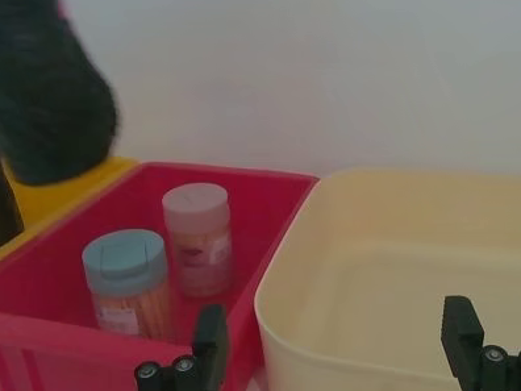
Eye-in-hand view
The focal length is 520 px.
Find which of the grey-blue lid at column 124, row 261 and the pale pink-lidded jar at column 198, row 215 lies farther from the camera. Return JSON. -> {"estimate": "pale pink-lidded jar"}
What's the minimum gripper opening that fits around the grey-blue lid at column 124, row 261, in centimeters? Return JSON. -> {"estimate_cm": 4.5}
